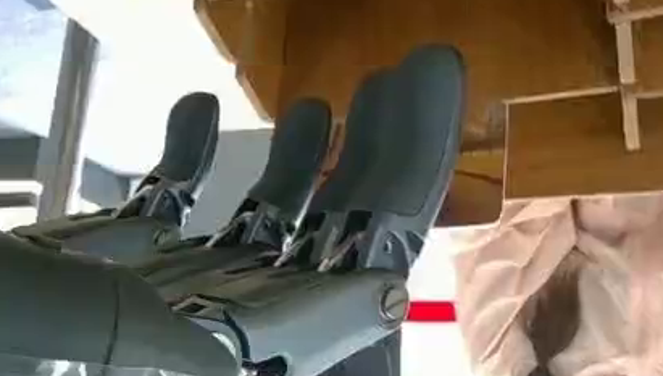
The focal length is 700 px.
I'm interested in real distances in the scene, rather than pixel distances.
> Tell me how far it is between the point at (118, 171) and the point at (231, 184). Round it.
Approximately 241 cm.
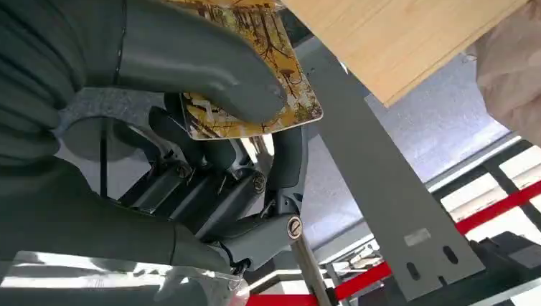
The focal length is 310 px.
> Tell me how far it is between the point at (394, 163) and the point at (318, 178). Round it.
Approximately 123 cm.
